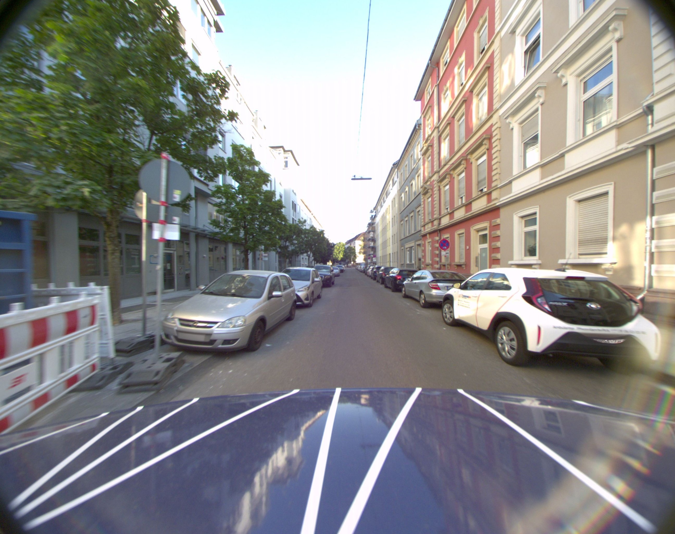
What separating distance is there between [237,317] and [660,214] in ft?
29.6

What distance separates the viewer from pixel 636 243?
569 centimetres

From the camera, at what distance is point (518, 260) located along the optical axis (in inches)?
386

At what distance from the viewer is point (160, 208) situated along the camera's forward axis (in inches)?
124

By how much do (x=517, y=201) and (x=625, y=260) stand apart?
4.48 m

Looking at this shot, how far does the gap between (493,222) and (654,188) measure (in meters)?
6.06

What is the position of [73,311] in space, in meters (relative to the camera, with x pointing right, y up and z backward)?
(-3.61, -0.57, -3.22)

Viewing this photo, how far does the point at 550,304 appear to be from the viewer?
3.27m

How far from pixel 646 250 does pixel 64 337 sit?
10.5 m

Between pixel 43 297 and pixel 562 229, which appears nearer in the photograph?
pixel 43 297

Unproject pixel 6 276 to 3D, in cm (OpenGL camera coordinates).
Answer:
(-389, -8, -278)

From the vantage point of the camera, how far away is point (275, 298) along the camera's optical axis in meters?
5.74

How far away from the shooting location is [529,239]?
9724 millimetres

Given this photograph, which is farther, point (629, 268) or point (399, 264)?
point (399, 264)

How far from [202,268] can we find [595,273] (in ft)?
61.1

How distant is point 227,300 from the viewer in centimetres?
586

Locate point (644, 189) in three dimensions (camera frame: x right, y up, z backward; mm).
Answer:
(7181, 1873, -5567)

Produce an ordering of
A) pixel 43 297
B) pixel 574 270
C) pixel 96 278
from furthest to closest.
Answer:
pixel 96 278
pixel 574 270
pixel 43 297

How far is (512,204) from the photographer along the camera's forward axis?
32.9ft

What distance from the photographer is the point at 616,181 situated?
6.12 m

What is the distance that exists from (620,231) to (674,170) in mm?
1635

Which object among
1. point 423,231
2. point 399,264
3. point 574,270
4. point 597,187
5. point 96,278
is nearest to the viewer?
point 597,187

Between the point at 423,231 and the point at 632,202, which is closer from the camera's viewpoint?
the point at 632,202
